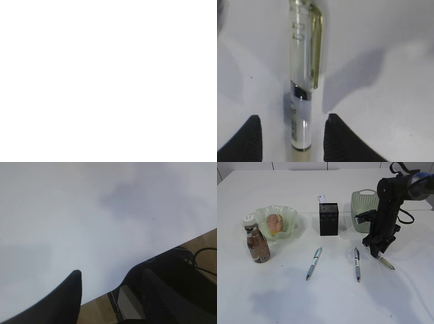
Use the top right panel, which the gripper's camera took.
is it lined up with the yellowish clip at (316, 48) within 20 millimetres or not
(1) No (2) Yes
-> 1
Tell me how much farther the gripper must advance to line up with the yellowish clip at (316, 48). No need to be exact.
-> 12 millimetres
